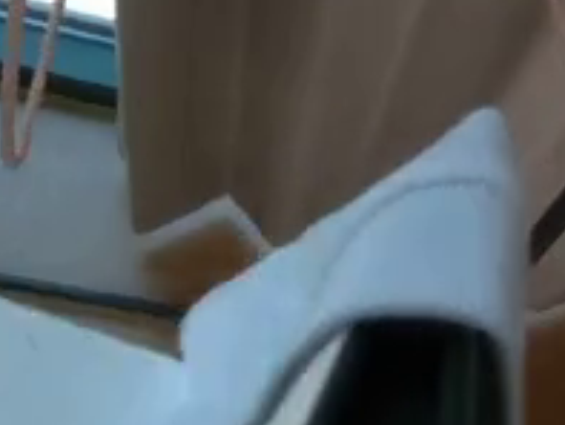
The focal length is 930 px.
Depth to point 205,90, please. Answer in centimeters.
Roughly 107.1 centimeters.

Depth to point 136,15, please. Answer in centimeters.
Roughly 94.5 centimeters.

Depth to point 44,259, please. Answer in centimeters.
Roughly 133.9 centimeters.

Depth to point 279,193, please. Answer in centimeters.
Roughly 126.8 centimeters.

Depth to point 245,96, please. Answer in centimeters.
Roughly 109.0 centimeters.

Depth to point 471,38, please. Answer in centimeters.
Roughly 88.2 centimeters.

